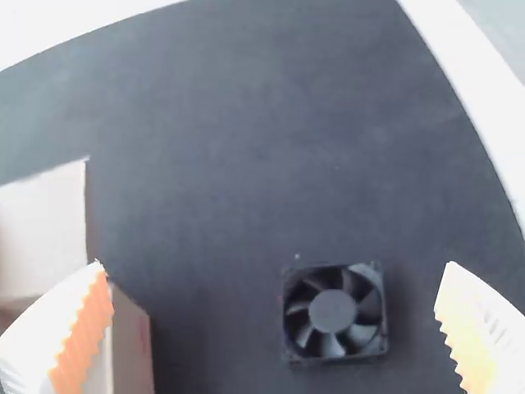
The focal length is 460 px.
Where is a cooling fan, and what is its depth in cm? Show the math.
Location: (335, 312)
Opposite edges: (282, 315), (385, 310)
Apparent size = √((385 − 282)² + (315 − 310)²) = 103 px
Actual size ≈ 9.2 cm
Distance from the camera = focal length × actual size / apparent size = 460 × 9.2 / 103 = 41.1 cm
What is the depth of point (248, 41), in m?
0.706
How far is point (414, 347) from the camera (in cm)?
38.3
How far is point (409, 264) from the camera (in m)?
0.432
